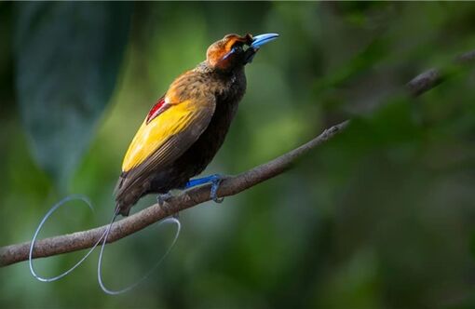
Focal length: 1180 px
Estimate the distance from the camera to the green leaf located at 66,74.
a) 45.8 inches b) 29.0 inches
a)
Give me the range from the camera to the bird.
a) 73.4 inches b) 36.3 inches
b)
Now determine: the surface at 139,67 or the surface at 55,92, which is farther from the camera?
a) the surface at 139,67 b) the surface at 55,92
a)
